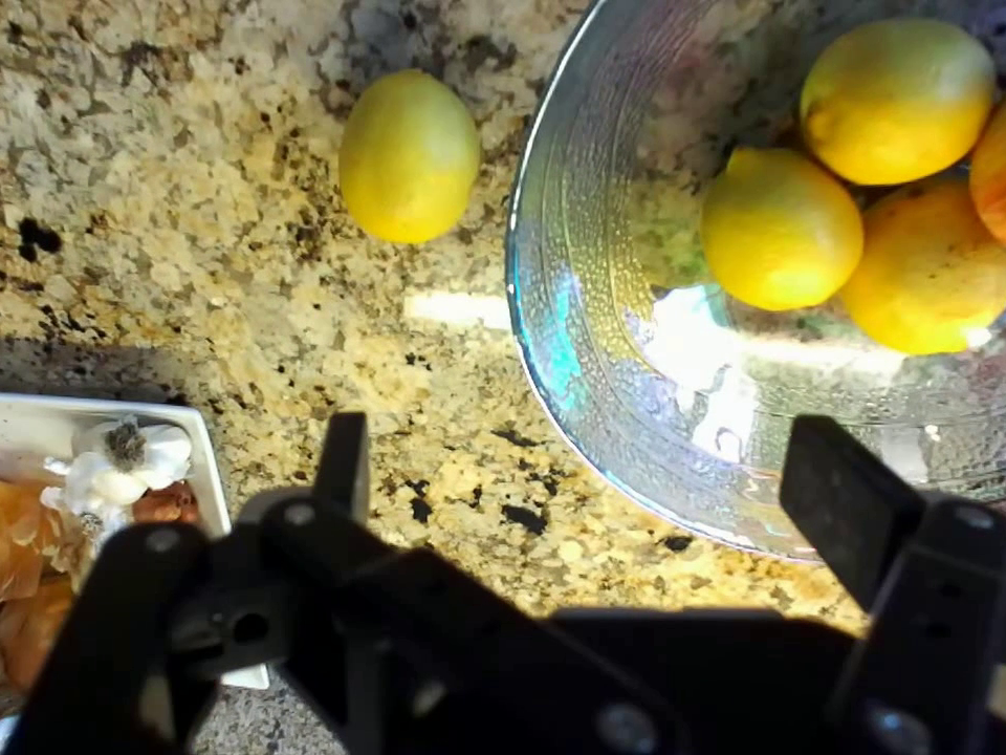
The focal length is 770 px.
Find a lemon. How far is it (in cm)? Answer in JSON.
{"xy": [411, 134], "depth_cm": 29.6}
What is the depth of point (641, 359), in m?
0.34
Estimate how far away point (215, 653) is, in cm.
11.4
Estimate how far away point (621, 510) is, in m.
0.46
